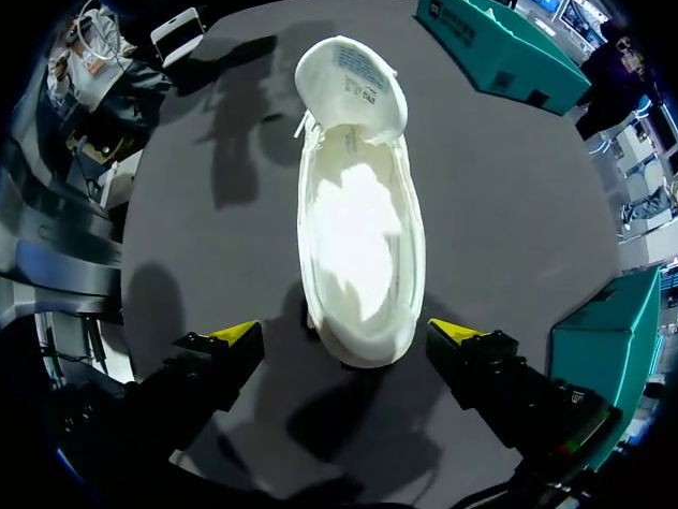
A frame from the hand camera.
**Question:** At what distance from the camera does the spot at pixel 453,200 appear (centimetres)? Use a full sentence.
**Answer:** From the viewpoint of this photo, the spot at pixel 453,200 is 23.1 centimetres away.

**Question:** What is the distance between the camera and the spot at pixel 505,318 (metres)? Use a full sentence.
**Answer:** The camera sees the spot at pixel 505,318 at a depth of 0.205 metres.

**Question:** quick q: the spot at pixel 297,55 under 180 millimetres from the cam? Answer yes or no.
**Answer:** no

